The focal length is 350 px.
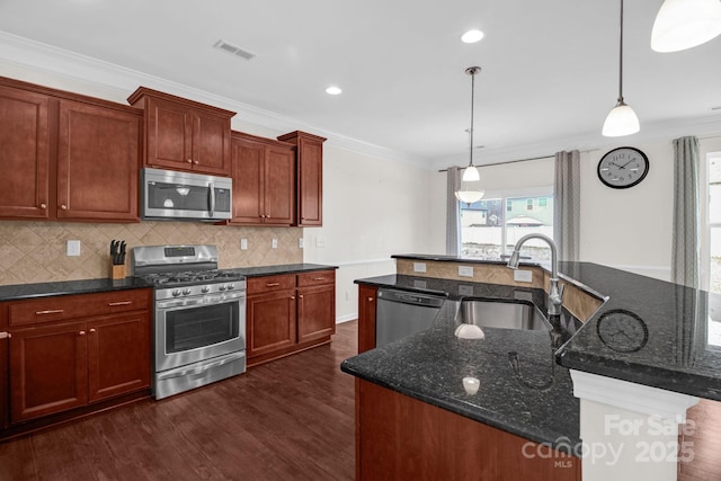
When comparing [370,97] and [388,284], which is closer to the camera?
[388,284]

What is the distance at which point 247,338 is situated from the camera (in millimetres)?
3492

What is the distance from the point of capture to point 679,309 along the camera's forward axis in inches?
43.1

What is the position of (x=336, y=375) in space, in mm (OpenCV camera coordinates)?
(-229, 1276, 3330)

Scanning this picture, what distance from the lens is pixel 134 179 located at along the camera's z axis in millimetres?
3043

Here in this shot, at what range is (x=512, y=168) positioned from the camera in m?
6.03

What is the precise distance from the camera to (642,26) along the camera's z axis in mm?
2469

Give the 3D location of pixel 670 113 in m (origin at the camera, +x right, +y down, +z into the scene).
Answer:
(3.71, -1.52, 4.22)

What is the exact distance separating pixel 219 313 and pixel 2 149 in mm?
1927

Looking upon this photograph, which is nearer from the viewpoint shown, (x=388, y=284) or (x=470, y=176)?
(x=388, y=284)

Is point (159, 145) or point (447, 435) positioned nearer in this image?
point (447, 435)

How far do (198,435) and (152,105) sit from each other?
2.64 meters

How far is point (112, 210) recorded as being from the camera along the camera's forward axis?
2920 millimetres

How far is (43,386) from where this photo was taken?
94.3 inches

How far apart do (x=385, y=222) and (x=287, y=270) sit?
2729 millimetres

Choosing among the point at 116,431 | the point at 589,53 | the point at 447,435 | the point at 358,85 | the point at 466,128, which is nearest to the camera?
the point at 447,435

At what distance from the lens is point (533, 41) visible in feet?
8.77

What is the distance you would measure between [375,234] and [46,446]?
15.1 feet

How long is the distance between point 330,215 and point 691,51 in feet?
13.3

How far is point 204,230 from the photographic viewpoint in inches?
149

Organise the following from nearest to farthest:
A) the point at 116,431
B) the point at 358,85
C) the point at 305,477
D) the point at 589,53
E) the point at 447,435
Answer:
the point at 447,435 → the point at 305,477 → the point at 116,431 → the point at 589,53 → the point at 358,85

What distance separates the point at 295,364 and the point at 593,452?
10.7ft

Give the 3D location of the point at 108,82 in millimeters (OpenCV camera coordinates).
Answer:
(-2238, -1402, 3137)
